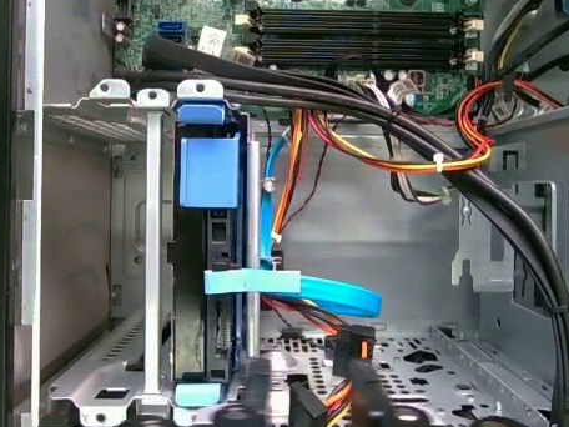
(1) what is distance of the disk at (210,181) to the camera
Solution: approx. 187 mm
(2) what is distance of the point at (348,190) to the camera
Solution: approx. 350 mm
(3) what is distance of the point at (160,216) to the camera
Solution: approx. 192 mm
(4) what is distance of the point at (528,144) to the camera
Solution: approx. 276 mm
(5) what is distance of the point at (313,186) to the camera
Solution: approx. 349 mm
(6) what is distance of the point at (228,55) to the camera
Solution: approx. 276 mm
